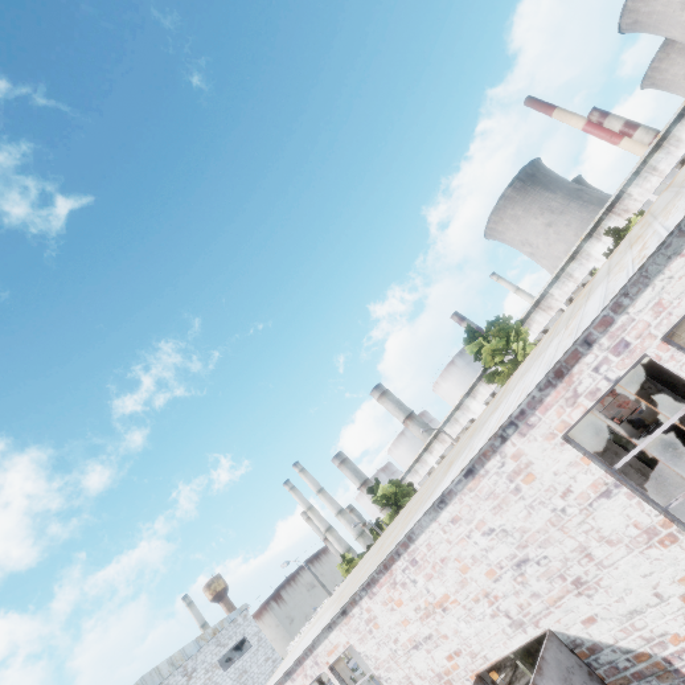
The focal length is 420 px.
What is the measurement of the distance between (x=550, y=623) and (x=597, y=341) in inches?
200

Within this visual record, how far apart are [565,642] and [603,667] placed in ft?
1.91

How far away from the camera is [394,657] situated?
1004cm

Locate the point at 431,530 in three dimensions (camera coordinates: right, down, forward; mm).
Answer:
(1796, 3844, 8585)

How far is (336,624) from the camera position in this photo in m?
11.1

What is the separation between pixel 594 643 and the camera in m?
7.07

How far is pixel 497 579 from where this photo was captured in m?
7.91

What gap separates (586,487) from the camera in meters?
6.64

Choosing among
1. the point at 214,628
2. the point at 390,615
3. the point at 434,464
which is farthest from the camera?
the point at 434,464

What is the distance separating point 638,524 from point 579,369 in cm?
240

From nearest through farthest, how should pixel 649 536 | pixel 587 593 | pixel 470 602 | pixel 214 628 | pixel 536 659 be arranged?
pixel 649 536
pixel 587 593
pixel 470 602
pixel 536 659
pixel 214 628

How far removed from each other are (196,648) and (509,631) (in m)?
35.1

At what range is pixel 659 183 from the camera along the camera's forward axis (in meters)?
31.9

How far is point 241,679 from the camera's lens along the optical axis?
108ft

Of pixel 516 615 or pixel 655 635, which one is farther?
pixel 516 615

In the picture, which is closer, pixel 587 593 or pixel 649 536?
pixel 649 536

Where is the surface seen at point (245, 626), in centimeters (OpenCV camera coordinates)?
(-853, 2491, 3609)

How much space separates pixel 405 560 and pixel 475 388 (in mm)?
36517

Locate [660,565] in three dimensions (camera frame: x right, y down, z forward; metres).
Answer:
(4.57, 3.23, 6.26)

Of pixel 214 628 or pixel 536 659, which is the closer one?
pixel 536 659

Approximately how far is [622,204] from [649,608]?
114 feet

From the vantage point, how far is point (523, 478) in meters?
7.21

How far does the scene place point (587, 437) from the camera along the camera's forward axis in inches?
365
